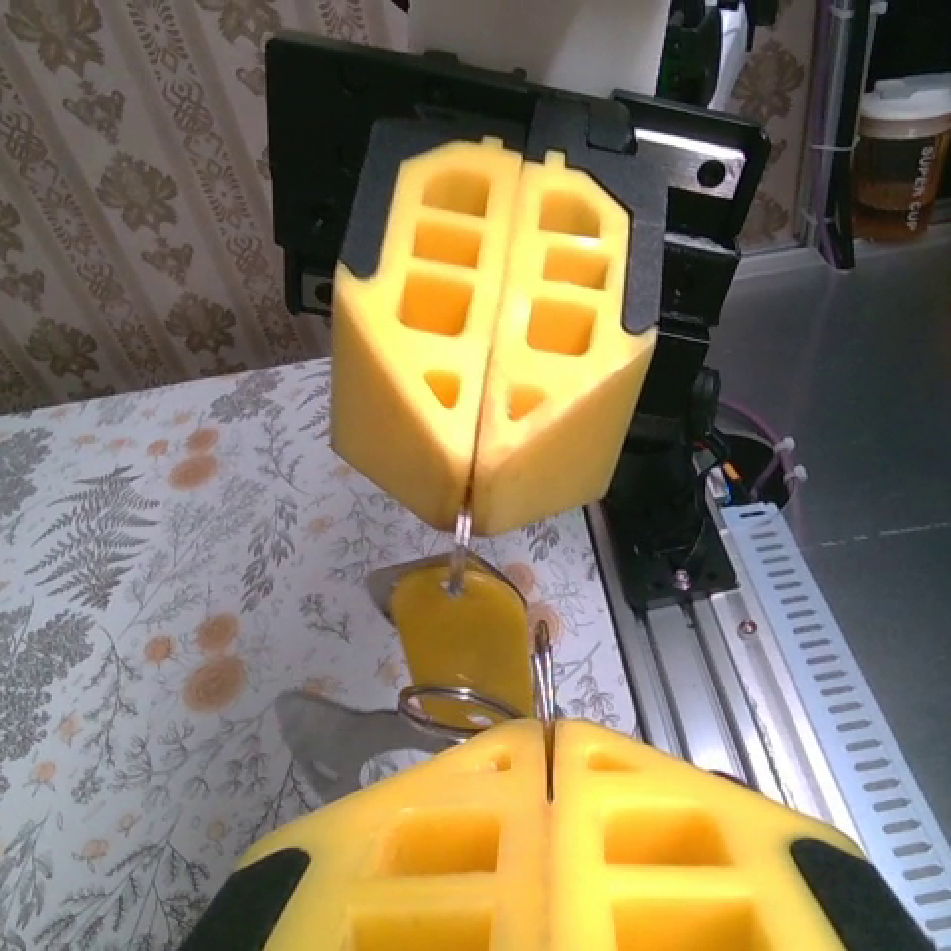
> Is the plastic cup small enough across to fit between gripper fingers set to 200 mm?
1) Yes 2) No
1
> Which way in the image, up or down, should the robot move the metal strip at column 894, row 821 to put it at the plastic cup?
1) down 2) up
2
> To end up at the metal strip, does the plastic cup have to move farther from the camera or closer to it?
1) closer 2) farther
1
